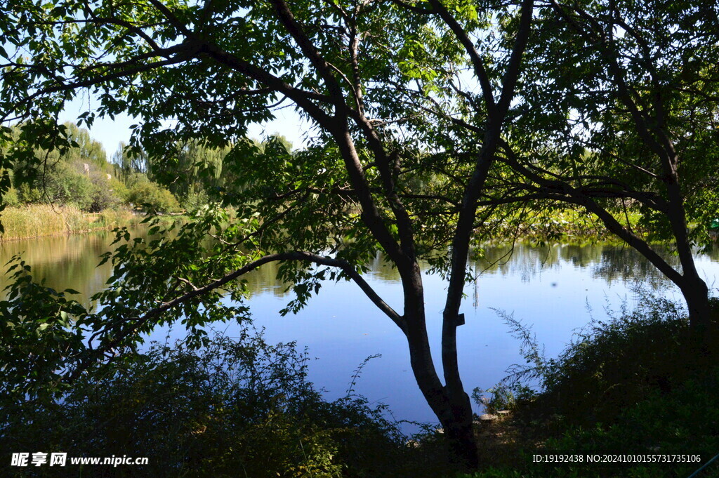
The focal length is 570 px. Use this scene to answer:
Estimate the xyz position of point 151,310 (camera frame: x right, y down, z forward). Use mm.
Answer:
(-2021, 695, 5531)

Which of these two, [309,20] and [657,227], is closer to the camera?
[309,20]

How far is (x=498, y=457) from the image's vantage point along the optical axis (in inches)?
232

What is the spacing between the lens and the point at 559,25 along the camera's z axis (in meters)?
6.62

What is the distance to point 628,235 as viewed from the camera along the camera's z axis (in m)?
7.42

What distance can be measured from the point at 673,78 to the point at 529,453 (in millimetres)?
5142

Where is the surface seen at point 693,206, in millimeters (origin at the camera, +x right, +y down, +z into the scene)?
(5485, -531, 9359)

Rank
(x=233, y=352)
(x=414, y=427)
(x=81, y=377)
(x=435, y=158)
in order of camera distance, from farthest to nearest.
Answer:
(x=414, y=427) > (x=435, y=158) > (x=233, y=352) > (x=81, y=377)

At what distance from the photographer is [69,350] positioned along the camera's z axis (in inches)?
196

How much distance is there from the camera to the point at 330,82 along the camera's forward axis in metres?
5.46

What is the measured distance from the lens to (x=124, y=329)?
5438 millimetres

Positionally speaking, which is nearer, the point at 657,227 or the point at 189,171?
the point at 189,171

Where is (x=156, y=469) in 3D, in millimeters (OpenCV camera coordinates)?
(-1298, 1470, 3637)

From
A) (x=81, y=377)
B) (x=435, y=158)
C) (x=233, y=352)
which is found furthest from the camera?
(x=435, y=158)

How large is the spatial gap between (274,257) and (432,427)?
3097mm

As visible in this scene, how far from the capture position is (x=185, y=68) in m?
6.10

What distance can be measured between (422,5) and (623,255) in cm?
1548

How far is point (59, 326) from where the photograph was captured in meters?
4.90

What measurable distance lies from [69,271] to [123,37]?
47.8 feet

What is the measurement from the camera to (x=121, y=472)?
362cm

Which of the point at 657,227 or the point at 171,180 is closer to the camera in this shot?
the point at 171,180

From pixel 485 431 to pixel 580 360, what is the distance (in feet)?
5.26

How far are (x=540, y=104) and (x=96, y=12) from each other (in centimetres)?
461
